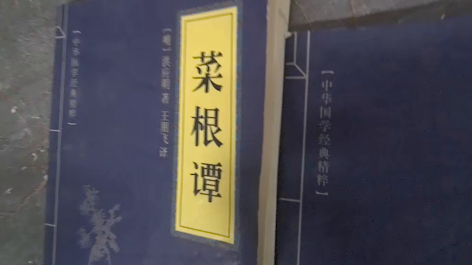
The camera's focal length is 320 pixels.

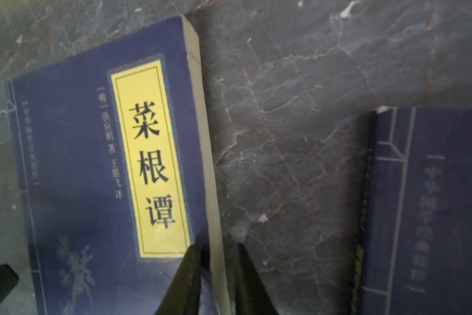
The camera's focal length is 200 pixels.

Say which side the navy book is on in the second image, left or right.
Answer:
Left
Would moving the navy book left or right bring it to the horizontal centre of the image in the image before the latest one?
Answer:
Right
